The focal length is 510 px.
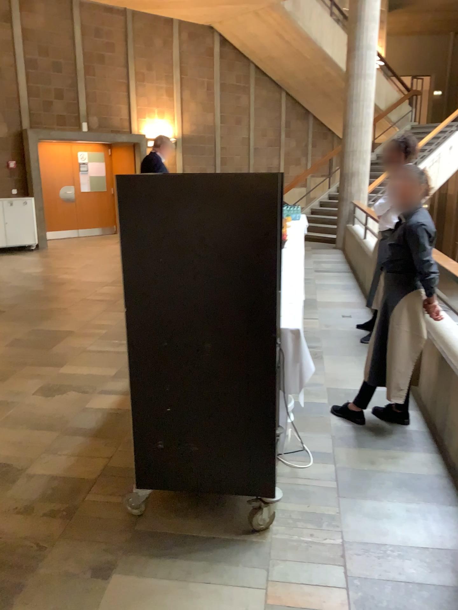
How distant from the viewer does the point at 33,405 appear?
11.2 feet

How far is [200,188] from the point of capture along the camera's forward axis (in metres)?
1.90

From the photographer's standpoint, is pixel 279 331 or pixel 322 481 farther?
pixel 322 481

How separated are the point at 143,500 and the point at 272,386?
2.81 ft

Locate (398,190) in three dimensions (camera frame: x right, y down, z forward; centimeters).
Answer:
(93, -62, 281)

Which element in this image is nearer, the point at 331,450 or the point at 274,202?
the point at 274,202

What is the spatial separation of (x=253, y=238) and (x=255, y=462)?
96 centimetres

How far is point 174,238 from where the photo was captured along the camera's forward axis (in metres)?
1.96

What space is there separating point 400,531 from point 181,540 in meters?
0.96

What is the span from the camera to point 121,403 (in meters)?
3.46

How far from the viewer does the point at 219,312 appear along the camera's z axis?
6.61 ft

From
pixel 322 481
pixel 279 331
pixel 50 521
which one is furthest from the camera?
pixel 322 481

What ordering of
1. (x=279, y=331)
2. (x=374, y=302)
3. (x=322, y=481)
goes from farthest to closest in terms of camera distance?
1. (x=374, y=302)
2. (x=322, y=481)
3. (x=279, y=331)

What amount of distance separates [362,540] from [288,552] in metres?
0.33

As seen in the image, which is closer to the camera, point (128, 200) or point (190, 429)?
point (128, 200)

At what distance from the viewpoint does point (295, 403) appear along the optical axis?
3.31 m

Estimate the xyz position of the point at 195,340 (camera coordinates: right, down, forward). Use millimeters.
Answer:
(-139, 152, 2057)

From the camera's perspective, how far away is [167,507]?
238 cm

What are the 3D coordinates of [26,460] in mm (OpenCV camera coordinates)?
(-1112, 856, 2781)

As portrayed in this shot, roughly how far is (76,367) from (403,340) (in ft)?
8.24

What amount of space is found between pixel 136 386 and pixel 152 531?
658 millimetres

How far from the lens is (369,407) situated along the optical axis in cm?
320

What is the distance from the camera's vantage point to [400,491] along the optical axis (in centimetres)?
250
